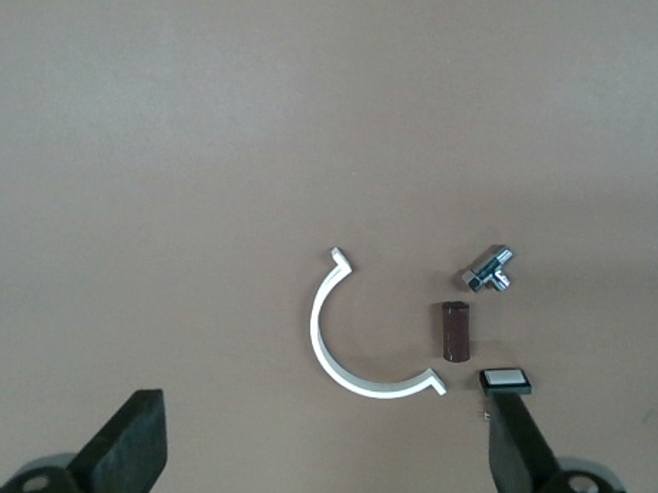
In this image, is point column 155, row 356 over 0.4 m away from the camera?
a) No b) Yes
b)
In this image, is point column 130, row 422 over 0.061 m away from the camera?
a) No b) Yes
b)
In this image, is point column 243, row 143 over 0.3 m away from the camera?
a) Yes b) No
a)
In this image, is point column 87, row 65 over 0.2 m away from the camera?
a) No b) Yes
b)
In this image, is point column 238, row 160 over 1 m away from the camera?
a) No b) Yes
a)
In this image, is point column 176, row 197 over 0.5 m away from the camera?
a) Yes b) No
a)
